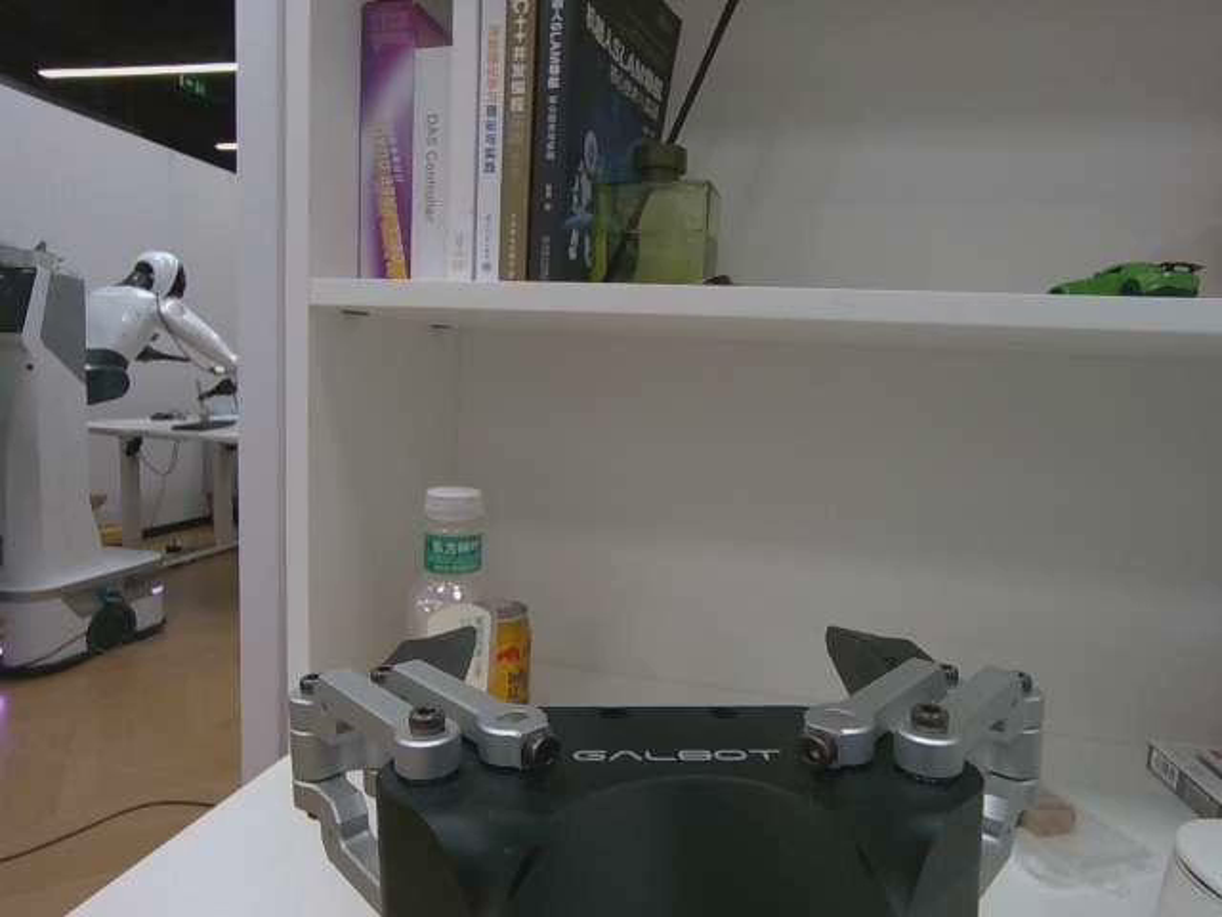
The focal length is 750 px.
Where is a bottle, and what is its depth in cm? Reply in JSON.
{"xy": [655, 224], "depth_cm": 56.1}
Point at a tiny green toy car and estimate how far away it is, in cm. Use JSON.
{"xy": [1138, 277], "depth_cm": 41.7}
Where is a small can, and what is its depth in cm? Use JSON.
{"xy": [510, 679], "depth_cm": 60.7}
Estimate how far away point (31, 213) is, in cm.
355.4
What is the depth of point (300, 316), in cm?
51.0
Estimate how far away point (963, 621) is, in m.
0.66
